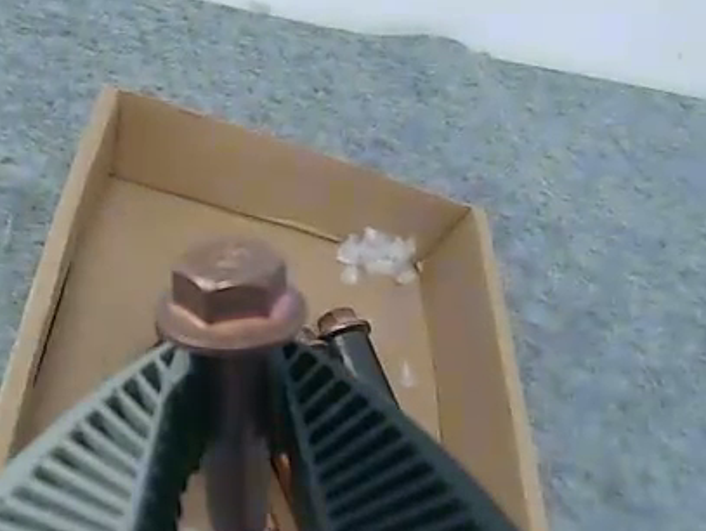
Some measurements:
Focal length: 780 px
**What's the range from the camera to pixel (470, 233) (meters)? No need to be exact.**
0.31 meters.

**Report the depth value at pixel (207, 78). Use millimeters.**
369 millimeters from the camera.

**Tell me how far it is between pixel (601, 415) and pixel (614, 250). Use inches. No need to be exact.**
It's about 5 inches.

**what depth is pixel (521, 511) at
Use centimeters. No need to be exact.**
Its depth is about 24 centimeters.

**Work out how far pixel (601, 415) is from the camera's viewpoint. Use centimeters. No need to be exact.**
Approximately 34 centimeters.

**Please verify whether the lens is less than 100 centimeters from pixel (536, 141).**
yep

